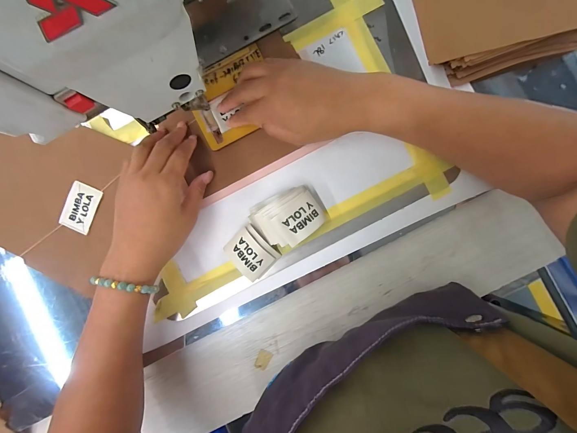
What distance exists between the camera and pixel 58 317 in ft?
1.111

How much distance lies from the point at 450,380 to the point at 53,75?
32.3cm

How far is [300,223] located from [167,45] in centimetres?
19.2

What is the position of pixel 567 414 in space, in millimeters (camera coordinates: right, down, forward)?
(153, 108, 141)

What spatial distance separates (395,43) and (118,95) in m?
0.304

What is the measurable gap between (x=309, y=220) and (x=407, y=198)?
12.1 centimetres

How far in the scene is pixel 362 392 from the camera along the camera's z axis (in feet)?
0.674

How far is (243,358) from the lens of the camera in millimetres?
336

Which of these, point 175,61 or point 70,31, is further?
point 175,61

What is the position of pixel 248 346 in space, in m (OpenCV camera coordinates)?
(-0.052, 0.168, 0.334)

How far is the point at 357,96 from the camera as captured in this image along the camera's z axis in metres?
0.238

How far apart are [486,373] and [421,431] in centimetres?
5.8

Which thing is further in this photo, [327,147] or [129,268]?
[327,147]

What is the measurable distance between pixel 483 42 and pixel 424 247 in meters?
0.236

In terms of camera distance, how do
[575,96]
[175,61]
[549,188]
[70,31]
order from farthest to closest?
[575,96]
[549,188]
[175,61]
[70,31]

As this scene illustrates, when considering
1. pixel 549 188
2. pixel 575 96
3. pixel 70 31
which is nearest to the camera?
pixel 70 31

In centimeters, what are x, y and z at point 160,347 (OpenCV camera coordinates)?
(-15.5, 15.9, 31.3)

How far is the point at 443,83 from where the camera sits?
304 mm

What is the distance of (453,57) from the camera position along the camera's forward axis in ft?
0.935

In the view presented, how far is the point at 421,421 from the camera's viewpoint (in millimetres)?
179

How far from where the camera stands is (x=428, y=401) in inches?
7.24

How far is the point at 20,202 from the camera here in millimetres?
323
